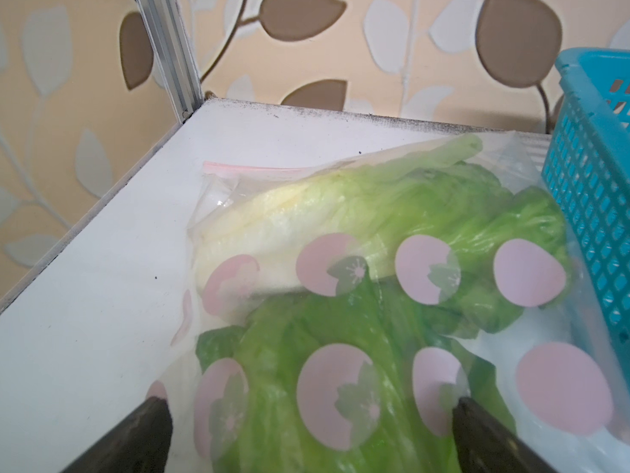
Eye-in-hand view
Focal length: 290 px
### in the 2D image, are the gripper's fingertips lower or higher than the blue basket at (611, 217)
lower

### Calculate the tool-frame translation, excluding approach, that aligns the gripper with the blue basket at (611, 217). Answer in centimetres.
right 16.9 centimetres, then up 3.1 centimetres

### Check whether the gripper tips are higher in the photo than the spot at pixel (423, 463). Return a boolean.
true

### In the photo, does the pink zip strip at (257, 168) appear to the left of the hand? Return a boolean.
true

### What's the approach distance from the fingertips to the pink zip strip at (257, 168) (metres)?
0.251 metres

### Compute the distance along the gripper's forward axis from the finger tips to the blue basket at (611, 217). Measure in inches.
3.5 inches

